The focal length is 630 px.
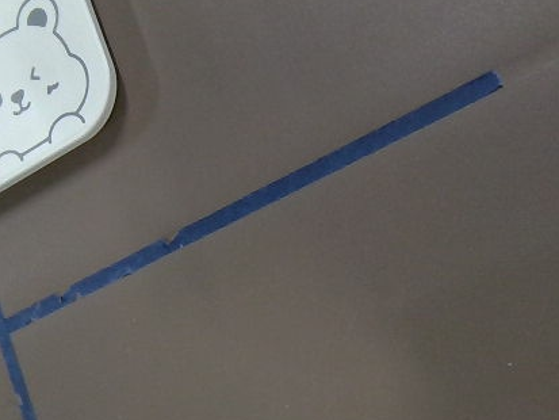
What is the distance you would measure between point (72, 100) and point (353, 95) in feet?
0.565

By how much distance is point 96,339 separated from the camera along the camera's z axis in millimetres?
369

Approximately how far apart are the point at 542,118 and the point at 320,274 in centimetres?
13.0

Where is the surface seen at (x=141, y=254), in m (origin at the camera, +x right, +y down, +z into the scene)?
(-0.078, 0.025, 0.362)

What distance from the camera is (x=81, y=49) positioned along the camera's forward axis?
0.384 meters

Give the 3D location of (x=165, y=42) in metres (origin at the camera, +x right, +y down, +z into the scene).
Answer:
(-0.064, -0.094, 0.366)

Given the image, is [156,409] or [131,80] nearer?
[156,409]

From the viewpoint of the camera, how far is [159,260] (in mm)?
357

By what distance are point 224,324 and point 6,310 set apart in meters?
0.151

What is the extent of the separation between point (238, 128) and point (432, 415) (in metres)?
0.179

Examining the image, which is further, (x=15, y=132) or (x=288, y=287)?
(x=15, y=132)

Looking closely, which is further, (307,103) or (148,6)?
(148,6)

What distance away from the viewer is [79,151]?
15.11 inches

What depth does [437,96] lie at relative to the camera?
30.3 centimetres

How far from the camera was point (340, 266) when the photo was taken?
31.5 cm

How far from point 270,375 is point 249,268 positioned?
0.189 ft

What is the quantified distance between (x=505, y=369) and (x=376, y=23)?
0.180 metres

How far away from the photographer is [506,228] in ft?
0.936

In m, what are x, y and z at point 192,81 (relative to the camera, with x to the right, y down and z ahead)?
(-0.048, -0.071, 0.357)

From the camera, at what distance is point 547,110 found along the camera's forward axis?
28.3 cm

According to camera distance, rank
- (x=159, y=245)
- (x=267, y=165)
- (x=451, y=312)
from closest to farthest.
1. (x=451, y=312)
2. (x=267, y=165)
3. (x=159, y=245)

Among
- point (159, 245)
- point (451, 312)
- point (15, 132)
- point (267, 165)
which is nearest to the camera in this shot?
point (451, 312)

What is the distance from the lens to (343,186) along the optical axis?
1.043 feet
